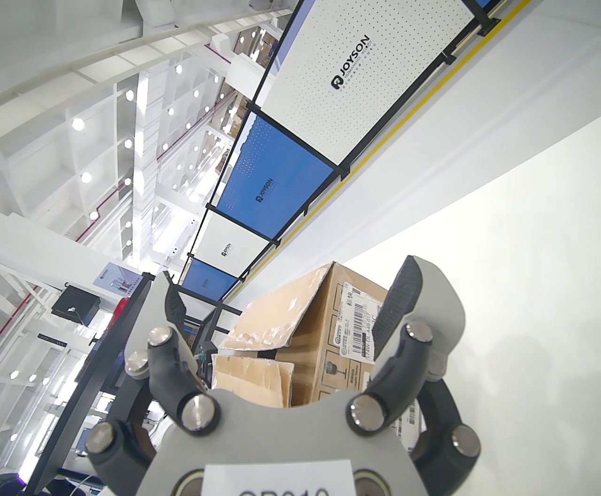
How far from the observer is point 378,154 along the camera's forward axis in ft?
6.455

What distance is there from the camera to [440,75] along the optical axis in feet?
5.361

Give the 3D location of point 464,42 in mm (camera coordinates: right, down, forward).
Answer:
(1324, -1604, 1488)

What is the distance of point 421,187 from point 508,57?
0.896m

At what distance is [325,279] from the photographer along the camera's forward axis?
0.911ft

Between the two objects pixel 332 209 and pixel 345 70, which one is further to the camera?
pixel 332 209

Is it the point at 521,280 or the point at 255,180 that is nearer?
the point at 521,280

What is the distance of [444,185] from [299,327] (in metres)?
1.298

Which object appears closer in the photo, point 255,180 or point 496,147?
point 496,147

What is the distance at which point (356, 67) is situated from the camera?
5.588 ft

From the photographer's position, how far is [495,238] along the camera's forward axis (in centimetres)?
27.3

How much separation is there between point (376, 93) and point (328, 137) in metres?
0.551

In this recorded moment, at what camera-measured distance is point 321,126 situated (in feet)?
6.852

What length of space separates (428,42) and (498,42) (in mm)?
474

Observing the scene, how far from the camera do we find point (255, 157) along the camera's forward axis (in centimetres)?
233.6

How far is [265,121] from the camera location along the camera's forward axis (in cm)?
208.4

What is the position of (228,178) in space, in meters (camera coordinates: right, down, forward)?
(-0.694, -0.837, 2.525)

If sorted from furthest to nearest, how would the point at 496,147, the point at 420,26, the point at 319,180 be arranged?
1. the point at 319,180
2. the point at 420,26
3. the point at 496,147

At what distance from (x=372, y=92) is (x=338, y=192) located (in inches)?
36.38

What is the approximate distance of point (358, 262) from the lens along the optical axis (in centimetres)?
51.0

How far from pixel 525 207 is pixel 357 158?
2.286 m

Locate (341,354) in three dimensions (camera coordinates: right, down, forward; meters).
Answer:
(0.052, 0.104, 0.235)

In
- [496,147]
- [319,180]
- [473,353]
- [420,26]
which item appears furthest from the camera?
[319,180]
